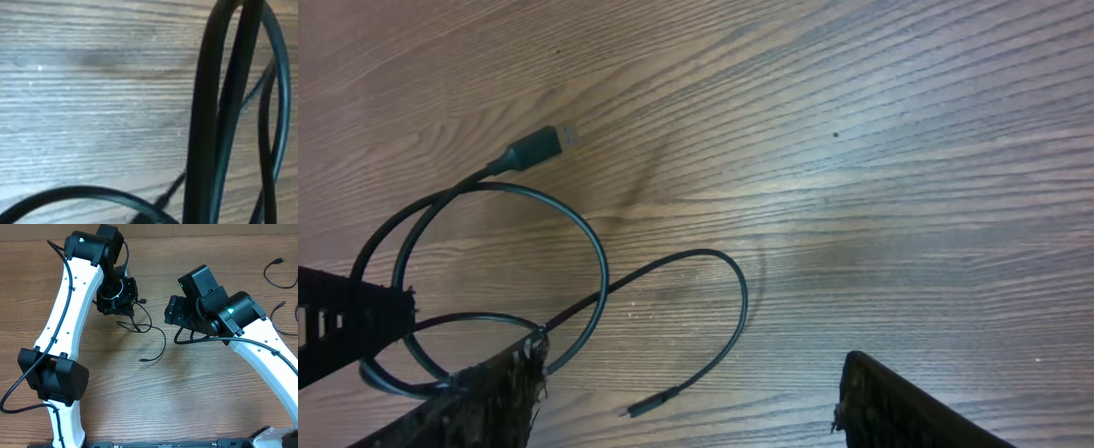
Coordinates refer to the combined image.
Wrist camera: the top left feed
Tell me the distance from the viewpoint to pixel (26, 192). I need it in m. Maybe 0.319 m.
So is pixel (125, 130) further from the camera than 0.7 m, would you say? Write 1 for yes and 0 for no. 0
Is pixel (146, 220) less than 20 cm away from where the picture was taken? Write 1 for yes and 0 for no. 0
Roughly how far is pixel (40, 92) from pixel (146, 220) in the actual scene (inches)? About 5.0 in.
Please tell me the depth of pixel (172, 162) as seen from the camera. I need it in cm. The camera is 33.5 cm from pixel (172, 162).
